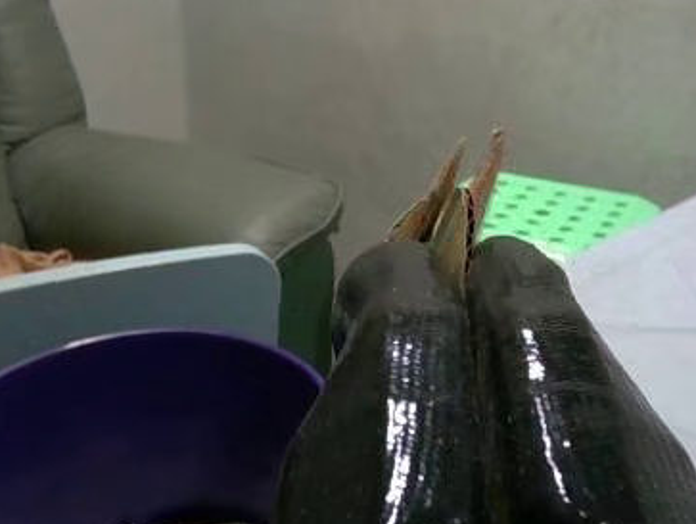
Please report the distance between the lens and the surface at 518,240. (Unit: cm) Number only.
9.4
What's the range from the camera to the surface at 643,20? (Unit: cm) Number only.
97.0
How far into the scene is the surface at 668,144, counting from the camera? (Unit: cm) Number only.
98.9
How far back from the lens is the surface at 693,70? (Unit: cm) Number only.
94.1
